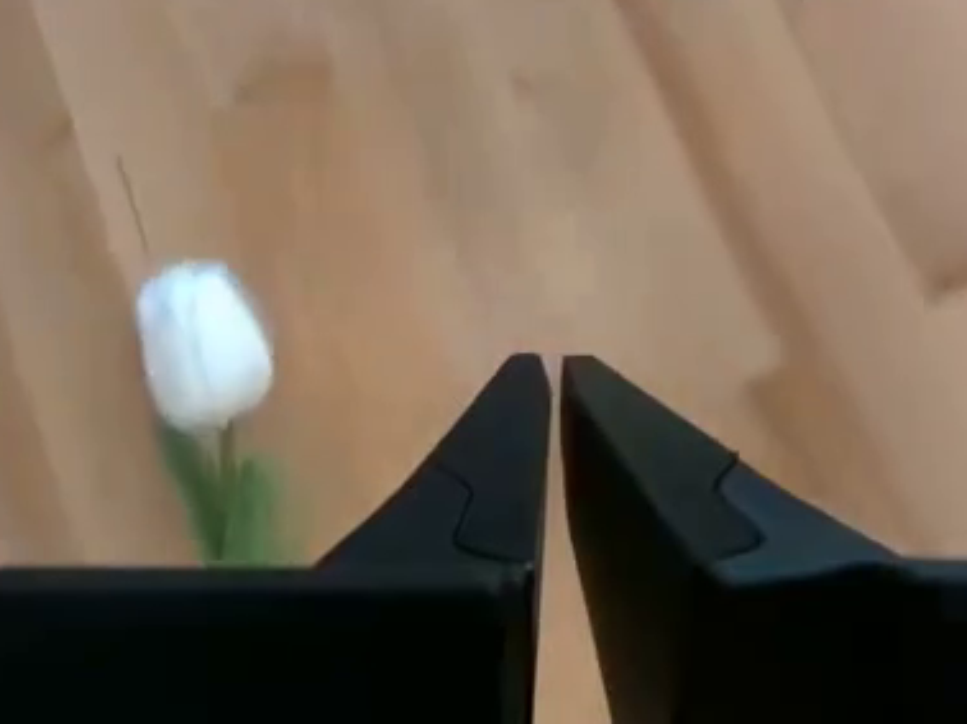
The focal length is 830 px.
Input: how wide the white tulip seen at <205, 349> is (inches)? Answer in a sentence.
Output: In reality, the white tulip seen at <205, 349> is 1.3 inches wide.
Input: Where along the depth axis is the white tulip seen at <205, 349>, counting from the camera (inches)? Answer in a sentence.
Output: The white tulip seen at <205, 349> is at a depth of 9.0 inches.
